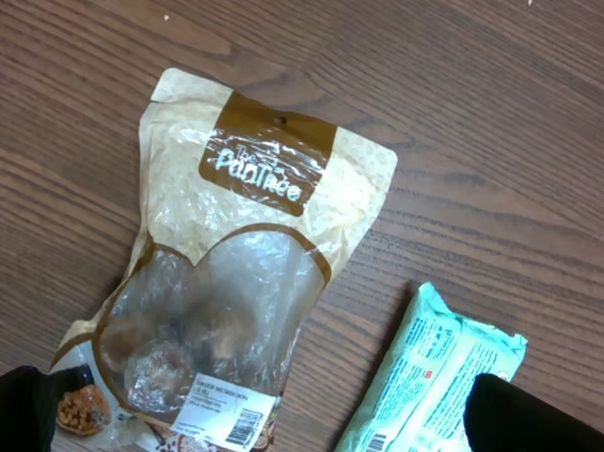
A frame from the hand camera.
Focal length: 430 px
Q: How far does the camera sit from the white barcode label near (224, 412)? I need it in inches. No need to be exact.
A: 9 inches
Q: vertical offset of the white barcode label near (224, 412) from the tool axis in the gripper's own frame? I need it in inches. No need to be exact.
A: 5 inches down
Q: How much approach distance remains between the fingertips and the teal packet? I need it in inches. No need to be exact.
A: 4 inches
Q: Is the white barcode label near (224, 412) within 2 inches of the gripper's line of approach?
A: No
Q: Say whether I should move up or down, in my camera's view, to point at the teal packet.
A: Down
